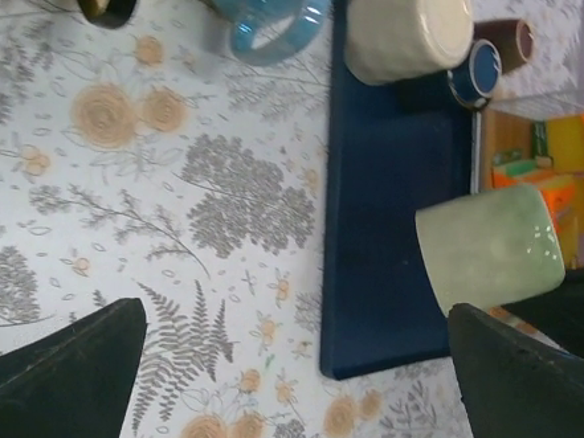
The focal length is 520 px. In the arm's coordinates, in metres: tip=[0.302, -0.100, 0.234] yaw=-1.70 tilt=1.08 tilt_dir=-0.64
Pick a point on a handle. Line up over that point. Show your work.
Handle: pixel (117, 12)
Spot straight below the gripper: (52, 277)
Offset right in the image ~ 0.007 m
Offset up in the image ~ 0.135 m
Image right, in the arm's axes = (cos(yaw), sin(yaw)) = (cos(-1.70), sin(-1.70)) = (-0.129, -0.992)
Image up, in the arm's axes = (-sin(yaw), cos(yaw)) = (0.992, -0.129)
Move = offset right * image right + offset up * image up = 0.007 * (-0.129, -0.992) + 0.135 * (0.992, -0.129) = (0.133, -0.024) m
New position = tip + move = (0.302, -0.100) + (0.133, -0.024) = (0.435, -0.124) m
Distance to move = sqrt(0.133**2 + (-0.024)**2) = 0.135 m
Lined up to begin with (within 0.02 m)? 0.135 >= 0.02, so no
